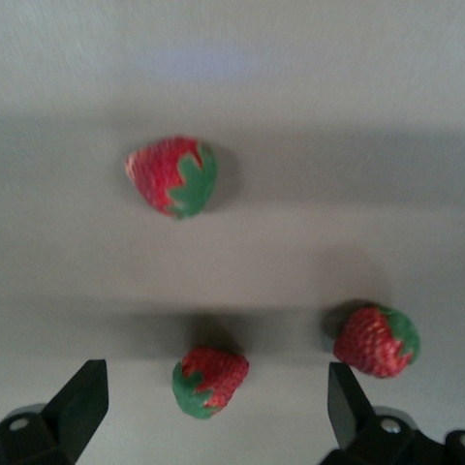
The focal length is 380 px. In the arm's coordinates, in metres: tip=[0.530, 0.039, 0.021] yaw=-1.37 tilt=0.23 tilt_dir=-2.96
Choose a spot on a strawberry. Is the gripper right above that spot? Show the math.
Strawberry: pixel (208, 375)
Where the gripper would land: (223, 345)
Gap right in the picture ≈ -0.006 m
Gap up in the picture ≈ -0.006 m
Picture right, in the arm's axes = (cos(yaw), sin(yaw)) = (cos(-1.37), sin(-1.37)) = (0.199, -0.980)
Picture up, in the arm's axes = (-sin(yaw), cos(yaw)) = (0.980, 0.199)
Move = gap right × picture right + gap up × picture up = -0.006 × (0.199, -0.980) + (-0.006) × (0.980, 0.199) = (-0.007, 0.005) m
Goal = tip + move = (0.530, 0.039) + (-0.007, 0.005) = (0.523, 0.044) m
Distance to move = √((-0.007)² + 0.005²) = 0.009 m
Lined up (within 0.02 m)? 0.009 < 0.02, so yes
